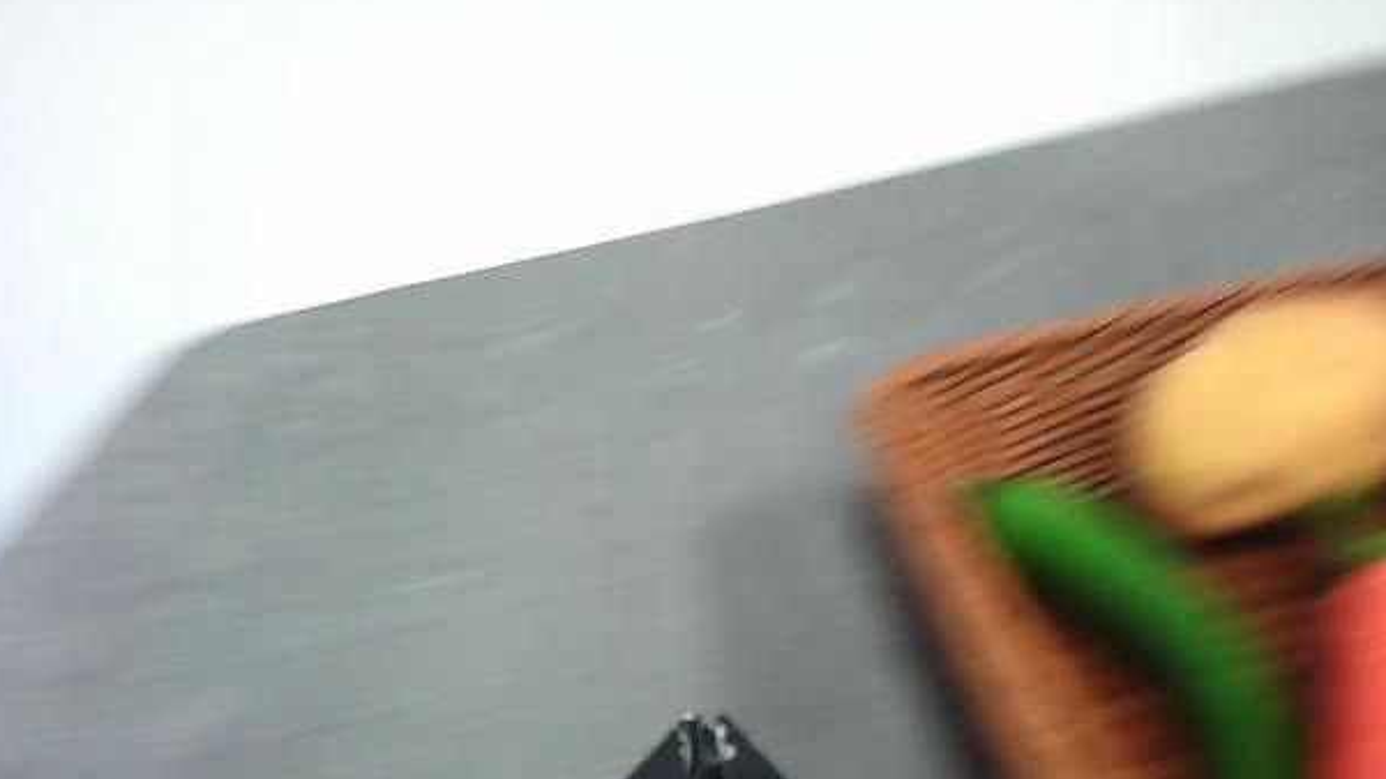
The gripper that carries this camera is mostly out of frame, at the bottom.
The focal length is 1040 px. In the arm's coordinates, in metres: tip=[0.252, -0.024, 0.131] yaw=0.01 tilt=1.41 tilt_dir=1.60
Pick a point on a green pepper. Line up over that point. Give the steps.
Green pepper: pixel (1089, 556)
Where the gripper would land: below the picture
Error right in the picture ≈ 0.097 m
Error up in the picture ≈ 0.143 m
Picture right, in the arm's axes = (cos(yaw), sin(yaw)) = (cos(0.01), sin(0.01)) = (1.000, 0.010)
Picture up, in the arm's axes = (-sin(yaw), cos(yaw)) = (-0.010, 1.000)
Move = error right * picture right + error up * picture up = 0.097 * (1.000, 0.010) + 0.143 * (-0.010, 1.000) = (0.096, 0.144) m
Target = tip + move = (0.252, -0.024) + (0.096, 0.144) = (0.348, 0.120) m
Distance to move = sqrt(0.096^2 + 0.144^2) = 0.173 m
Already lined up (within 0.02 m)? 0.173 >= 0.02, so no
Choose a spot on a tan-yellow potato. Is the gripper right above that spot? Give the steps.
Tan-yellow potato: pixel (1294, 406)
Where the gripper would land: below the picture
Error right in the picture ≈ 0.159 m
Error up in the picture ≈ 0.166 m
Picture right, in the arm's axes = (cos(yaw), sin(yaw)) = (cos(0.01), sin(0.01)) = (1.000, 0.010)
Picture up, in the arm's axes = (-sin(yaw), cos(yaw)) = (-0.010, 1.000)
Move = error right * picture right + error up * picture up = 0.159 * (1.000, 0.010) + 0.166 * (-0.010, 1.000) = (0.157, 0.168) m
Target = tip + move = (0.252, -0.024) + (0.157, 0.168) = (0.409, 0.144) m
Distance to move = sqrt(0.157^2 + 0.168^2) = 0.230 m
Lined up (within 0.02 m)? 0.230 >= 0.02, so no
